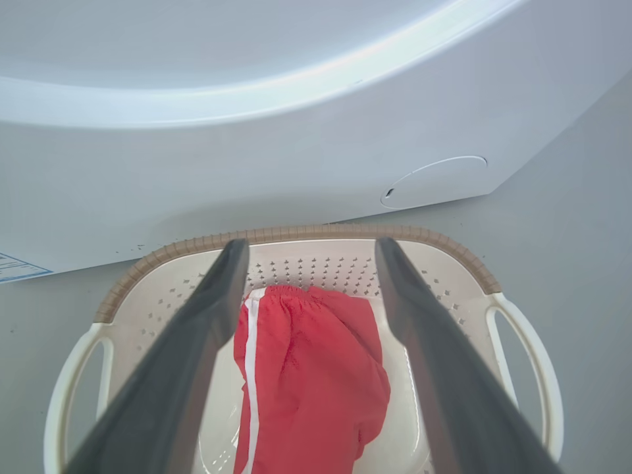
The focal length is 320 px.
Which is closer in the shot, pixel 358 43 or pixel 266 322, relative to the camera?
pixel 358 43

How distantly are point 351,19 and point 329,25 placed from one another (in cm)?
1.3

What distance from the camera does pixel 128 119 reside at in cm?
19.9

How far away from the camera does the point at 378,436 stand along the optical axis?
0.345m

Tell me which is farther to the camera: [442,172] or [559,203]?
[559,203]

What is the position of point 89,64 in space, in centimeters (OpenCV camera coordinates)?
(-12.7, -9.7, 17.6)

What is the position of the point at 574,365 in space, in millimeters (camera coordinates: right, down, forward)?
(308, 153, 379)

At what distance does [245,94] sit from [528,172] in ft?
1.482

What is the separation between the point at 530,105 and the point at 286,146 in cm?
19.5

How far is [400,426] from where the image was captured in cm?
34.8

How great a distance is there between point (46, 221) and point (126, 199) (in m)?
0.081

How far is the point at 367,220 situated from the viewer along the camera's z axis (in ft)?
1.384

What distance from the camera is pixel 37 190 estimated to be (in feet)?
0.792

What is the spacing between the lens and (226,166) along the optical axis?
0.256m

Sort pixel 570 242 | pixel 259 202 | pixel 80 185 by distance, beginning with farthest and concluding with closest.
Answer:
pixel 570 242 → pixel 259 202 → pixel 80 185

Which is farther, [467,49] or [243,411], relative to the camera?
[243,411]

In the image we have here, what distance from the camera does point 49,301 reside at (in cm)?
39.0

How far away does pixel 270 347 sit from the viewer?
35.0 centimetres

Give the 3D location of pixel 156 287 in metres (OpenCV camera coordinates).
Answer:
(-0.129, 0.041, 0.265)

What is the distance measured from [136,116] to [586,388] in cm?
52.5

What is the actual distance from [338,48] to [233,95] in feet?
0.239

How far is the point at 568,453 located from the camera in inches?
13.59

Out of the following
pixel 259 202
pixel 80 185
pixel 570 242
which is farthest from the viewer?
pixel 570 242
